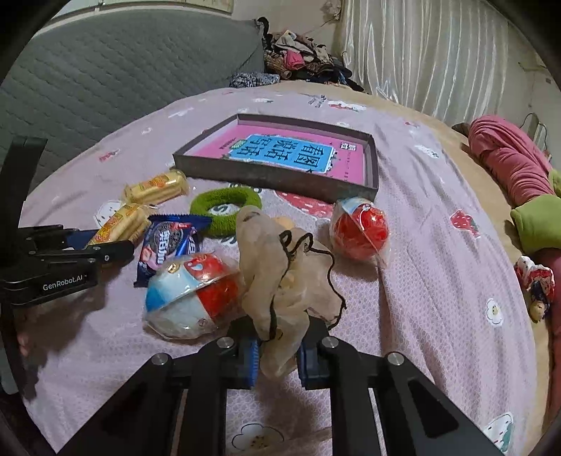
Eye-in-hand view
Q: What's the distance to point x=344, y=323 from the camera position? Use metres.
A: About 0.146 metres
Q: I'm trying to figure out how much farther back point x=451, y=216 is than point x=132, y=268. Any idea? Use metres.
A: About 0.071 metres
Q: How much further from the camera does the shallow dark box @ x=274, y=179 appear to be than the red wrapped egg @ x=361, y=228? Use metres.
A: About 0.112 metres
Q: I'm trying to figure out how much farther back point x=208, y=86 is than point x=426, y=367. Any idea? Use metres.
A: About 0.754 metres
